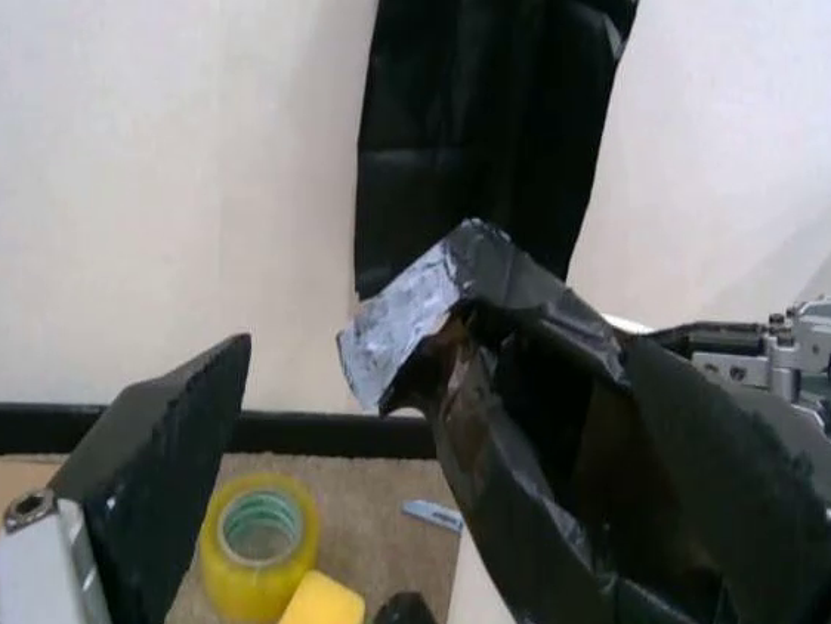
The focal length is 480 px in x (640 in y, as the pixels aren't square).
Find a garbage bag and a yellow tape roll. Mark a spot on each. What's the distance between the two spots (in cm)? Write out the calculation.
Garbage bag: pixel (487, 89), depth: about 48.5 cm
Yellow tape roll: pixel (260, 522), depth: about 54.1 cm
Offset across the image: about 42.3 cm
Depth offset = 54.1 - 48.5 = 5.6 cm
Straight-line distance = sqrt(offset across the image^2 + depth offset^2) = sqrt(42.3^2 + 5.6^2) = 42.7 cm
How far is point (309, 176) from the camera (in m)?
0.513
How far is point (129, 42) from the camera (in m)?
0.436
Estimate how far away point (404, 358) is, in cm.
34.9
